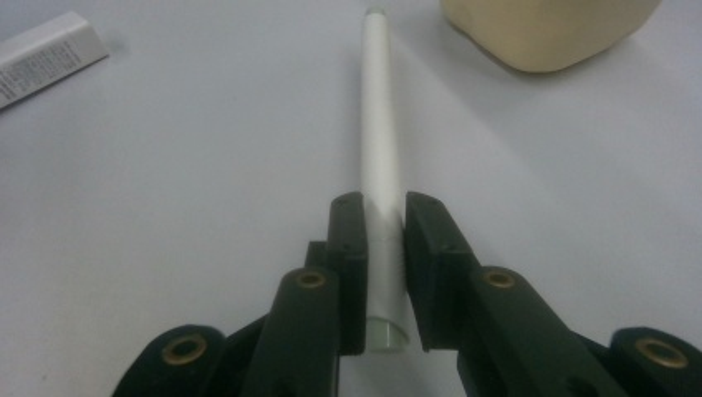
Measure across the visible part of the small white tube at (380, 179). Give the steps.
True size ≈ 1.0 cm
Edge pixels: (361, 180), (397, 179)
Apparent size = √((397 − 361)² + (180 − 179)²) = 36 px
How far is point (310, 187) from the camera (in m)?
0.146
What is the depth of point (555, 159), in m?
0.148
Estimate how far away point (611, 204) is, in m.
0.136
